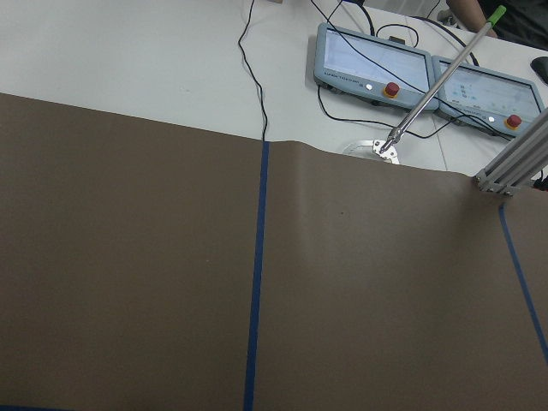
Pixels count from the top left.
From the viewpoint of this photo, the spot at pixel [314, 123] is 826 mm away.
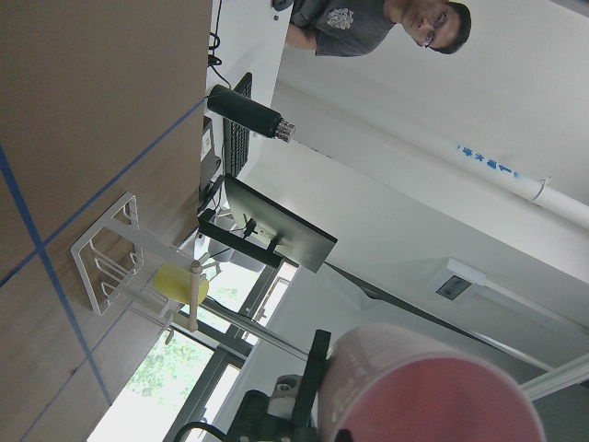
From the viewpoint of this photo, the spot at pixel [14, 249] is 506 mm away.
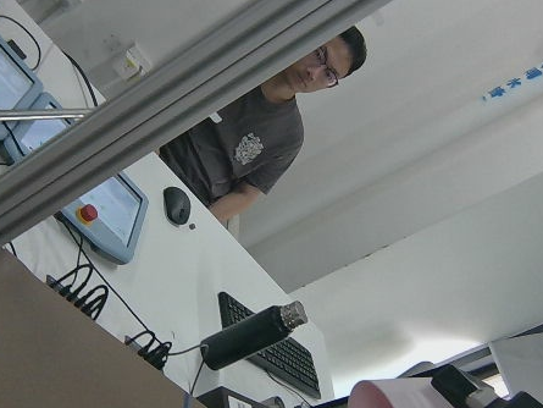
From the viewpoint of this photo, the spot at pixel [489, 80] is 2738 mm away.
